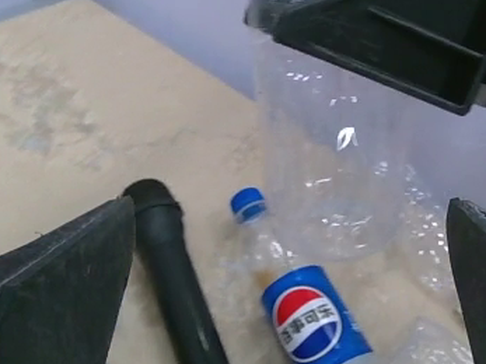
Would the bottle at 320,338 be on the right or left hand side of a person facing the camera head-on? -> left
To keep the bottle at 320,338 in view, which half of the photo should you cover, the left or right? -> left
